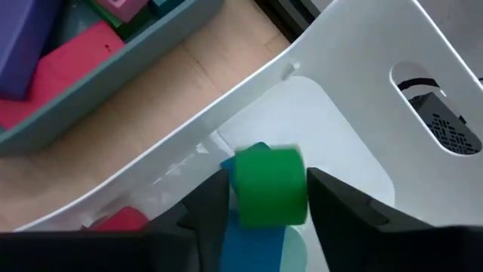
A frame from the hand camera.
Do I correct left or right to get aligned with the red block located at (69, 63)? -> Left.
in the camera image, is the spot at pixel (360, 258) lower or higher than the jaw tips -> Lower.
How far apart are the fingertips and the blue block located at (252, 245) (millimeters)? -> 34 mm.
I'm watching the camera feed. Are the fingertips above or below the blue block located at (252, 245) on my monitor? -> Above.
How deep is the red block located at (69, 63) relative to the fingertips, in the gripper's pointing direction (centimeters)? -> 3.9 cm.
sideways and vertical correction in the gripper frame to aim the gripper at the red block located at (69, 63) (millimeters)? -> 103 mm left, 48 mm up.
